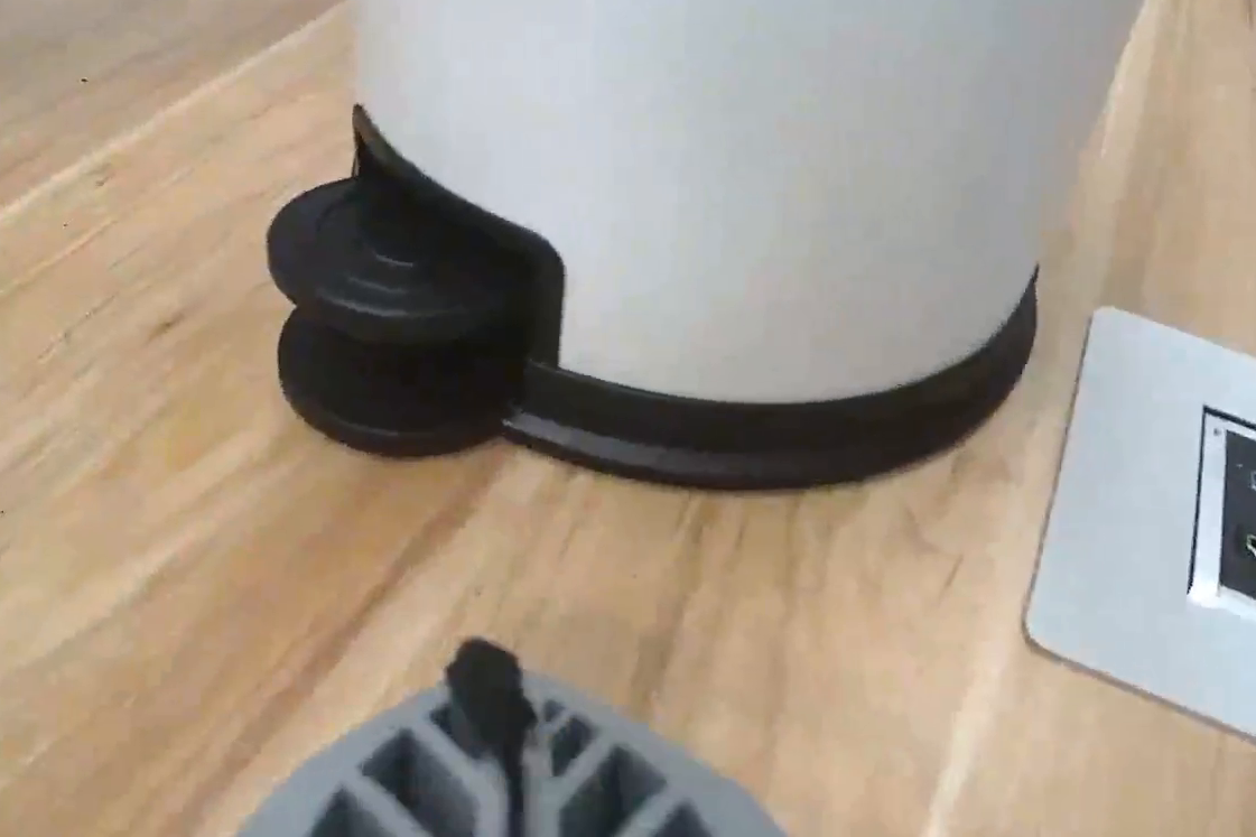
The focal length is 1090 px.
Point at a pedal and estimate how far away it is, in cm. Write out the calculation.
Pixel: (409, 298)
Edges: (274, 219), (521, 404)
Size in the image = √((521 − 274)² + (404 − 219)²) = 309 px
Physical size ≈ 6.4 cm
Distance from the camera = focal length × physical size / size in the image = 1090 × 6.4 / 309 = 22.6 cm
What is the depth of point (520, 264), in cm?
21.1
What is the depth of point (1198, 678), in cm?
19.3
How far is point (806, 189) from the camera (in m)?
0.187
